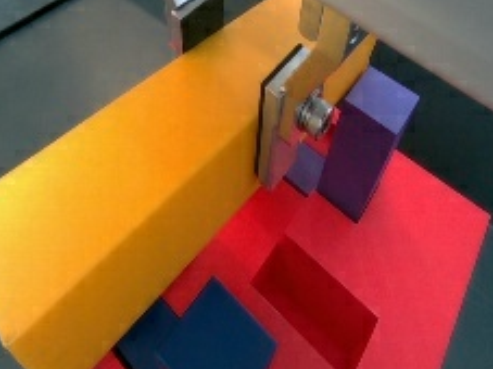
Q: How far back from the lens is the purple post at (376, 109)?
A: About 0.175 meters
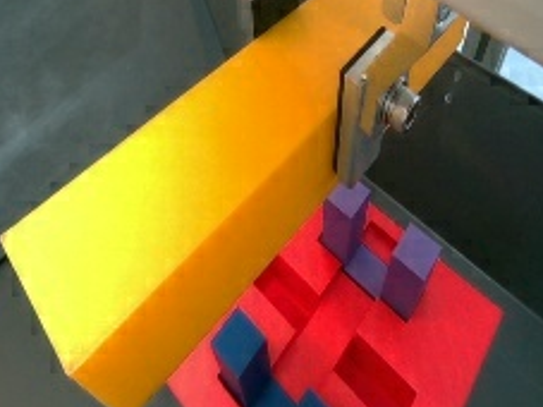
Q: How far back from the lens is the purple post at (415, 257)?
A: About 0.303 meters
